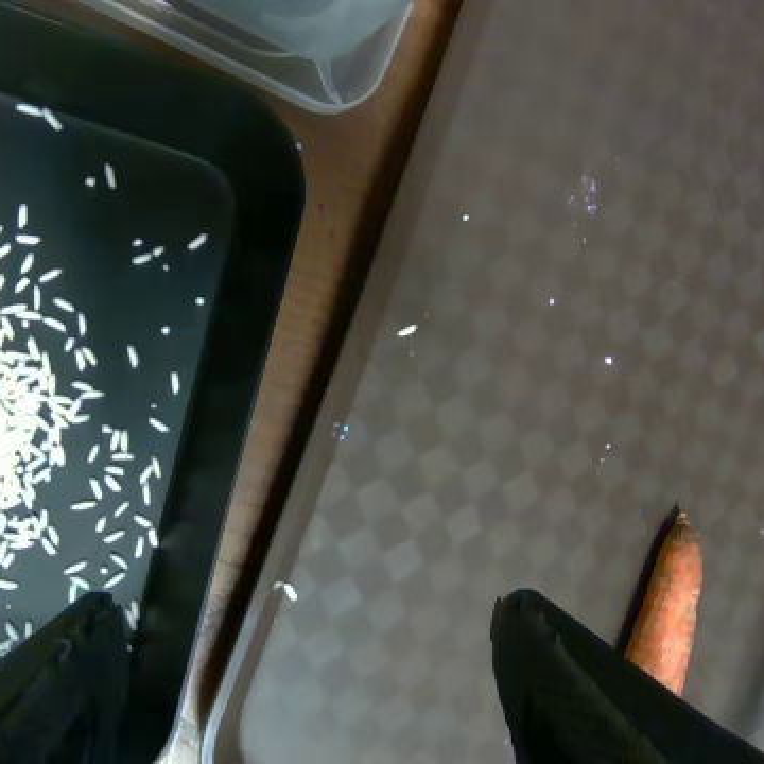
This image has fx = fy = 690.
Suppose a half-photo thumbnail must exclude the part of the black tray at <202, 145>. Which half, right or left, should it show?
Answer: Right
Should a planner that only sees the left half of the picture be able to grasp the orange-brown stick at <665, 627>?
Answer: No
